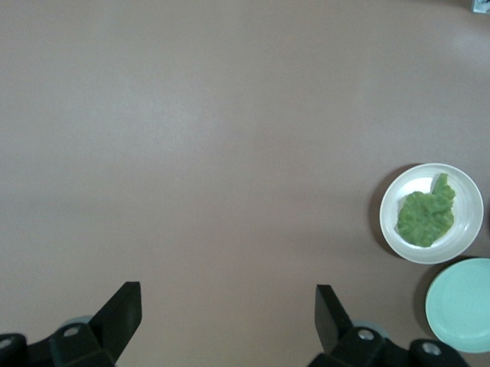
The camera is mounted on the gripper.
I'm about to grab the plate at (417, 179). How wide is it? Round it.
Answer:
20 cm
